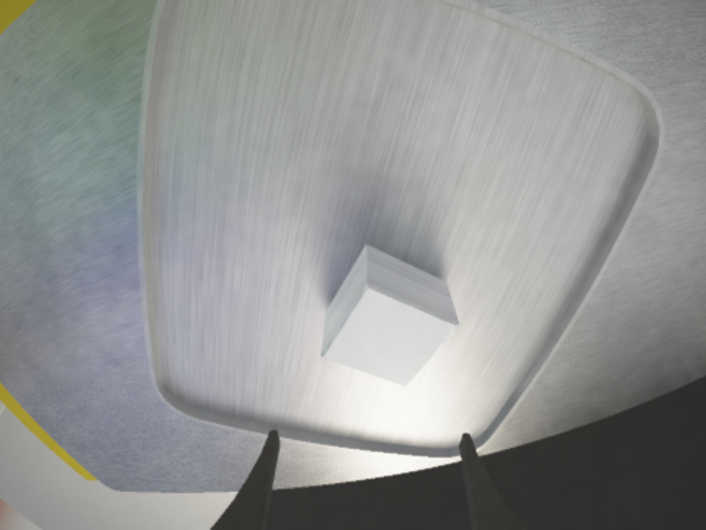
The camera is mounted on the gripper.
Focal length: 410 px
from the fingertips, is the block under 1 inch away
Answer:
no
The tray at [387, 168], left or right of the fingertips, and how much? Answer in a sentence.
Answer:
My estimate is 0.3 inches right.
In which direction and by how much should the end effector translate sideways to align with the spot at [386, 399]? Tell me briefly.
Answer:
Looks like 0.3 inches right.
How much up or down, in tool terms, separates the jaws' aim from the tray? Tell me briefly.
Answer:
A correction of 2.2 inches up.
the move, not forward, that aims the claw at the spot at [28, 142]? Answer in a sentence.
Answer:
You'd go 7.6 inches left and 3.4 inches up.
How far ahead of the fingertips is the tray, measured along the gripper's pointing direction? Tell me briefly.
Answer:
About 4.0 inches.
